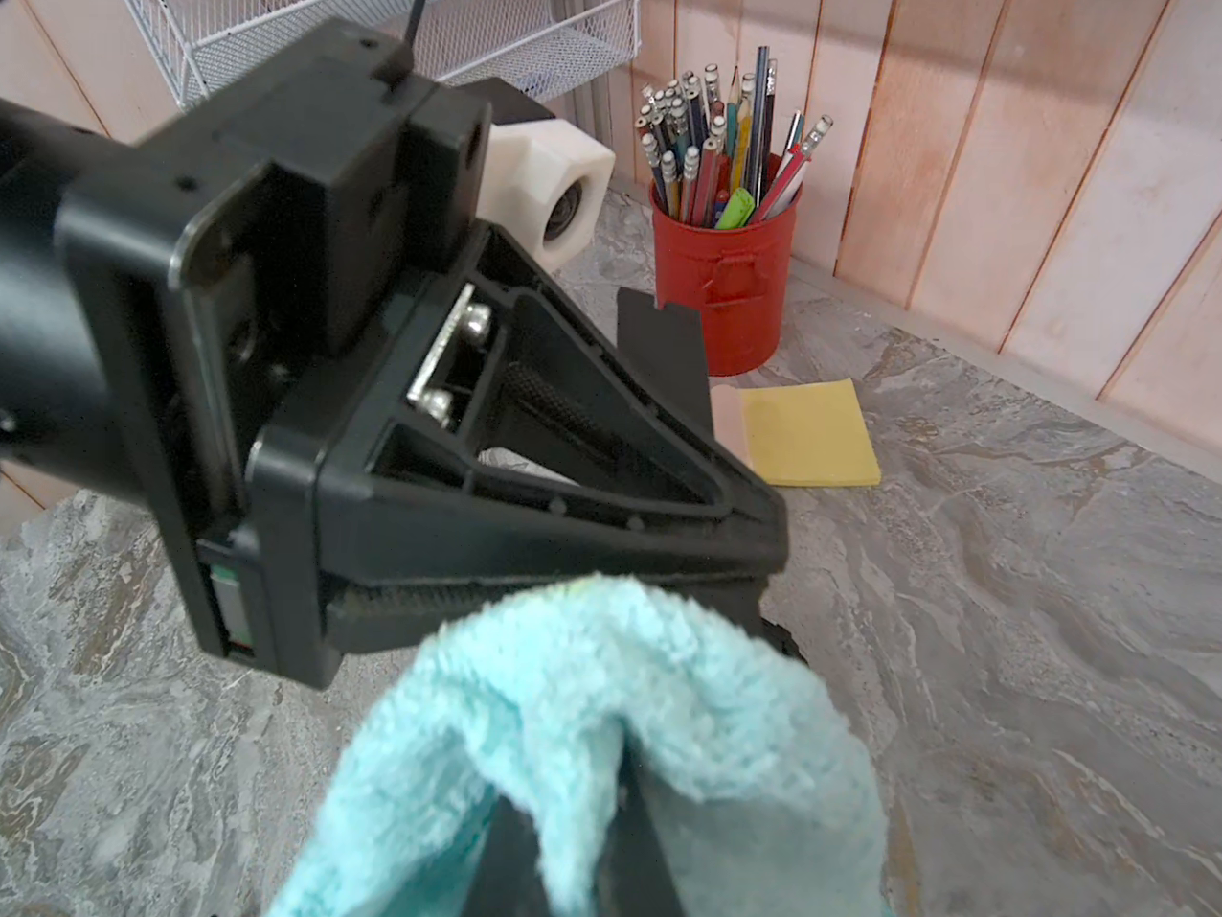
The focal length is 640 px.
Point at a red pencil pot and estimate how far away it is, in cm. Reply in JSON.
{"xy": [726, 286], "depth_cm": 41.8}
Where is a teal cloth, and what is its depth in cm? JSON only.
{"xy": [584, 693], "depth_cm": 7.6}
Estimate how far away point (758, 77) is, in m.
0.418
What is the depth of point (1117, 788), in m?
0.278
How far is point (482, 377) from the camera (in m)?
0.111
